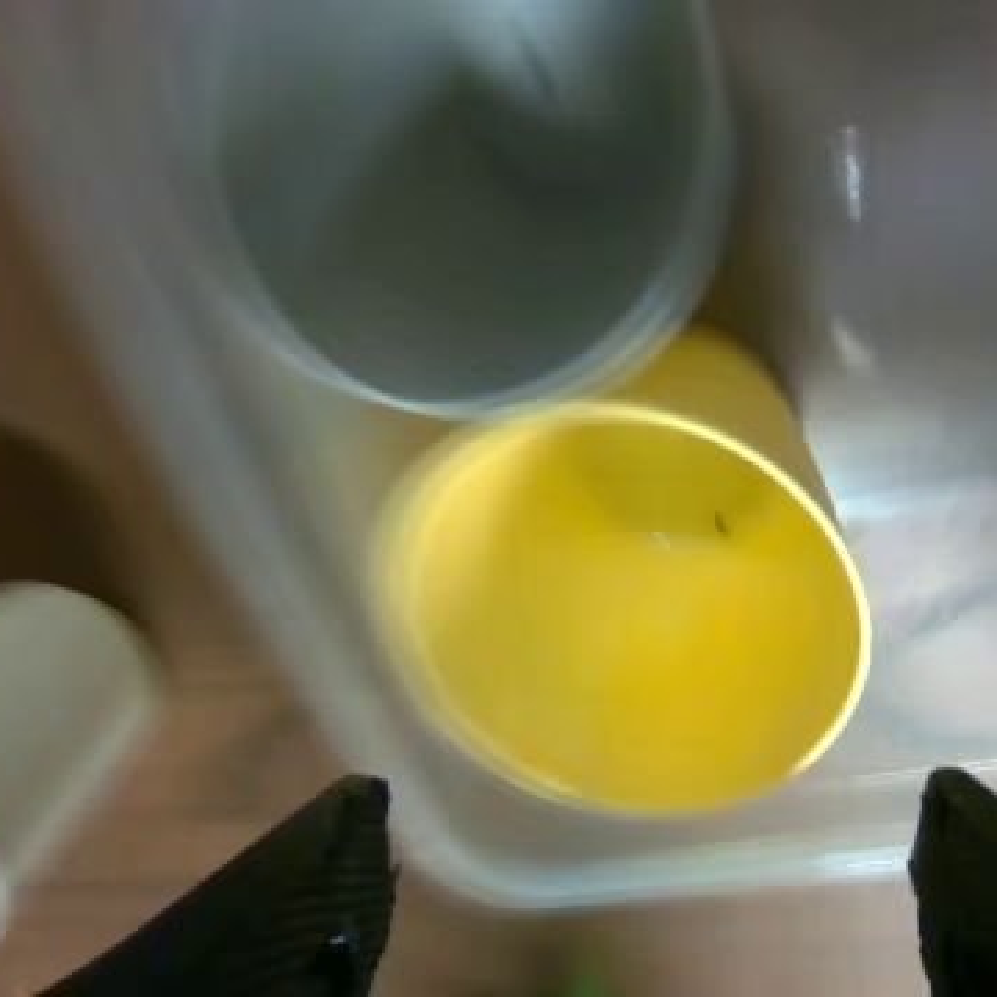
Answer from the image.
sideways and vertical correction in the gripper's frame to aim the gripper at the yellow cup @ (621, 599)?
Go 0.2 centimeters to the left and 3.9 centimeters down.
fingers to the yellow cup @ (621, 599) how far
It measures 11.1 centimeters.
